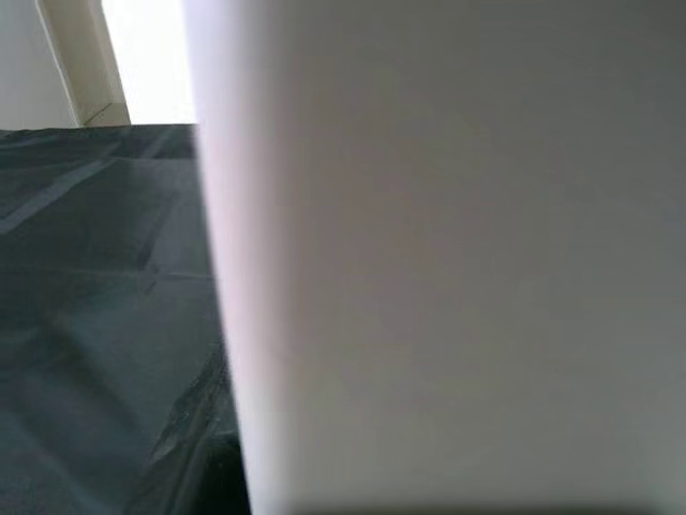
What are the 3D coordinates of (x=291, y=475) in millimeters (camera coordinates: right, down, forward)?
(-8, 32, 63)

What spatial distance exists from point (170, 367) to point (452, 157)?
0.742 ft

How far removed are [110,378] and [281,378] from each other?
0.690 feet

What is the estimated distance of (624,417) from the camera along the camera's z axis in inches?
2.12

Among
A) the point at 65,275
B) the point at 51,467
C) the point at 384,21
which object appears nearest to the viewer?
the point at 384,21

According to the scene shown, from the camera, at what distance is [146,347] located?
24.3 cm

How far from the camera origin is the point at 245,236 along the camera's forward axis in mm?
52

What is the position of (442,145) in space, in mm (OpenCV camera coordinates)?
(10, -11, 44)

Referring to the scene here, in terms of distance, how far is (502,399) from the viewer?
5.6cm

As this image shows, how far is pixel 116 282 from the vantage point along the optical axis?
286 mm

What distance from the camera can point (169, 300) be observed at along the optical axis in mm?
273

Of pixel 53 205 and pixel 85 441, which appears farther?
pixel 53 205

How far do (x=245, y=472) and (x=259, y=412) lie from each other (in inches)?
0.54

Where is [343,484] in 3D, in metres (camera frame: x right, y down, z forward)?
(-0.001, 0.033, 0.062)

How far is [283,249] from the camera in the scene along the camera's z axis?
5.1cm

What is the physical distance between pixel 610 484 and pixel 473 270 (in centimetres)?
3.6

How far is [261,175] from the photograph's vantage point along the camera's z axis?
49 mm

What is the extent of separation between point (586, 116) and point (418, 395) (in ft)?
0.122

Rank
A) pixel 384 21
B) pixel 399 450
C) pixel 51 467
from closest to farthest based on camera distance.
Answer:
pixel 384 21
pixel 399 450
pixel 51 467

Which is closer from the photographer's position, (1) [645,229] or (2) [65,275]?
(1) [645,229]

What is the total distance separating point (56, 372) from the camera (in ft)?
0.749

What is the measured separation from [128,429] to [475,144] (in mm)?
220

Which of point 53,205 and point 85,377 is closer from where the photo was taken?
point 85,377
